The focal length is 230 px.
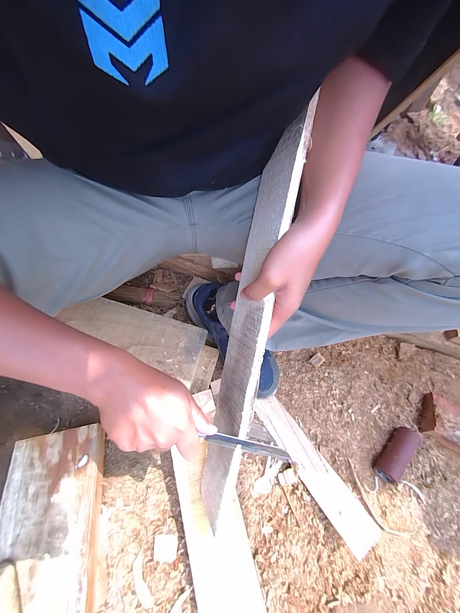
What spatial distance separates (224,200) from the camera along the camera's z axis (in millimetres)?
341

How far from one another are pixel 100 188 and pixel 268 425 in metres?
0.491

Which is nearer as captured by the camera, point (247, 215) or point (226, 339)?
point (247, 215)

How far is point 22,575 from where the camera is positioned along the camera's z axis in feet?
0.912

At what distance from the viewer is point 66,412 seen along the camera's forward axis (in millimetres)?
458

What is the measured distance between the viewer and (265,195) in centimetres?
29.7

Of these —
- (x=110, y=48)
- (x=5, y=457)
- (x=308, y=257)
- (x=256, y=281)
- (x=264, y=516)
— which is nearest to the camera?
(x=110, y=48)

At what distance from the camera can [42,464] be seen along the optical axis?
1.104ft

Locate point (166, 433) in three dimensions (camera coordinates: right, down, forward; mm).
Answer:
(-68, 136, 244)

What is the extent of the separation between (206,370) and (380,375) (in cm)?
40.7

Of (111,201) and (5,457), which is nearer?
(111,201)

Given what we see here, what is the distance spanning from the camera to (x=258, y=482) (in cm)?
39.6

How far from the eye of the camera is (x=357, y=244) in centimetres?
24.4

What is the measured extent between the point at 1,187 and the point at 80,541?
1.464ft

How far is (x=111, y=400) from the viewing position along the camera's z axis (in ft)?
0.771

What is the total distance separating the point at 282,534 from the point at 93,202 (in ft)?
1.876

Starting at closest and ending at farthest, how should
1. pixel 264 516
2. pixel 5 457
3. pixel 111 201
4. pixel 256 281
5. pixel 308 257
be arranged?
pixel 308 257
pixel 256 281
pixel 111 201
pixel 264 516
pixel 5 457

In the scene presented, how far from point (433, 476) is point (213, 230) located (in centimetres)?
60.6

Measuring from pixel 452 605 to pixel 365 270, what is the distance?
0.536 meters

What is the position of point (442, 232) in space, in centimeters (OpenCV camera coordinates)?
(19.2, -6.7, 20.5)

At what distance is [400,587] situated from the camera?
0.354 meters

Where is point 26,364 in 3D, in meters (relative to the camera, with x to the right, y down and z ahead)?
(-0.179, 0.051, 0.199)

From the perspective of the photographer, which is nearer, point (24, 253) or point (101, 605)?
point (24, 253)
